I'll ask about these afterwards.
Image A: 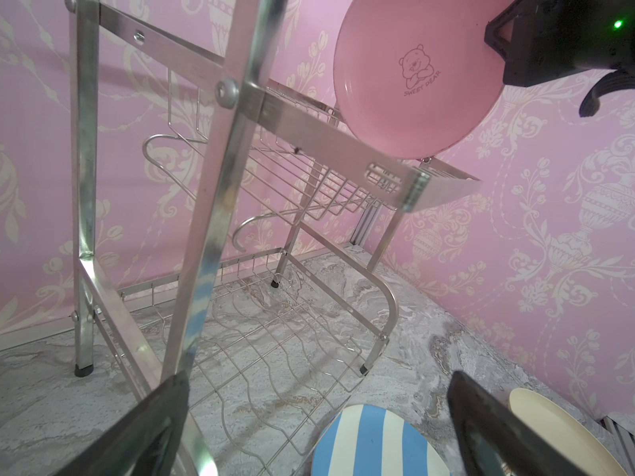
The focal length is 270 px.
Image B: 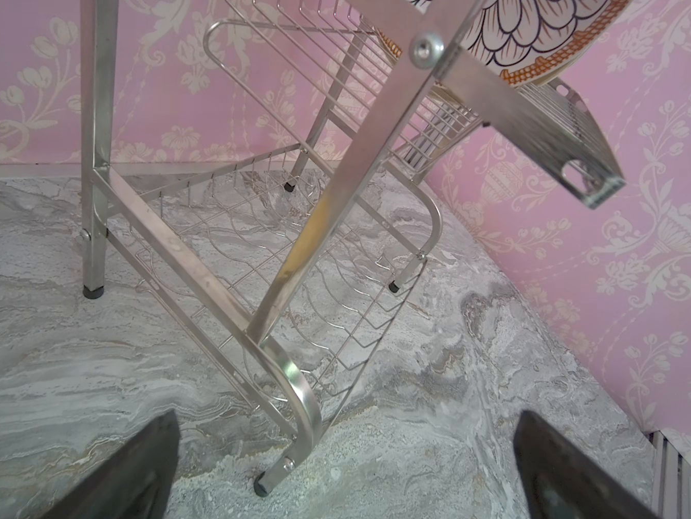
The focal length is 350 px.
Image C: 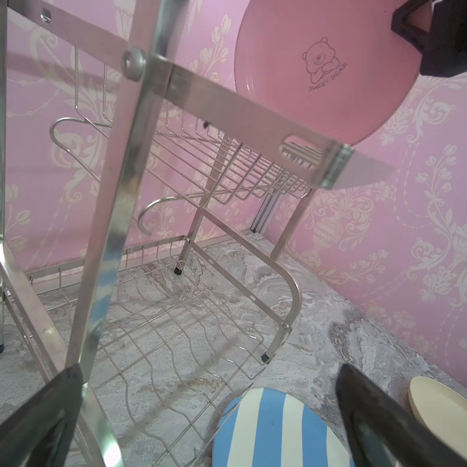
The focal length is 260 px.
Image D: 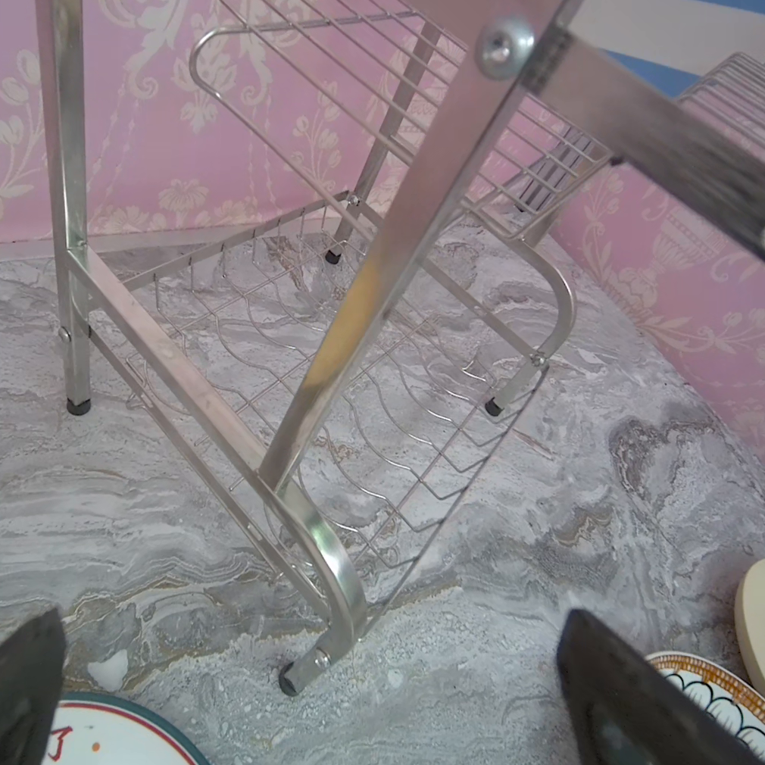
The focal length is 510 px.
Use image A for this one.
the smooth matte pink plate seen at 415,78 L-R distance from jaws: right 12.3 centimetres
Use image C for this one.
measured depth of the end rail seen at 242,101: 8.0 centimetres
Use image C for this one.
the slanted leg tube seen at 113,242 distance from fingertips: 6.2 centimetres
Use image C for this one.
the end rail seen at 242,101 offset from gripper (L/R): right 1.1 centimetres
